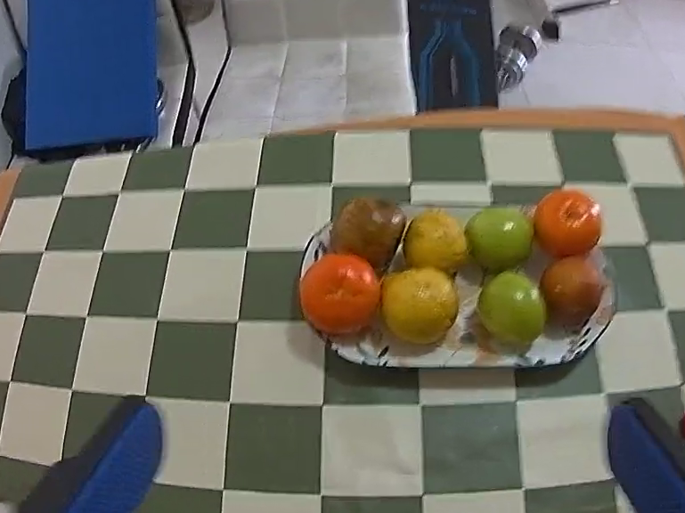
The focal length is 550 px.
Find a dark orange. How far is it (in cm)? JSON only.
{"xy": [340, 289], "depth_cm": 42.5}
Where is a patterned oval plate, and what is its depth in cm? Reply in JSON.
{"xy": [468, 346], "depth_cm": 45.6}
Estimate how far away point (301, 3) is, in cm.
111.3
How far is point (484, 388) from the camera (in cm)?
44.7
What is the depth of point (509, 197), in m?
0.553
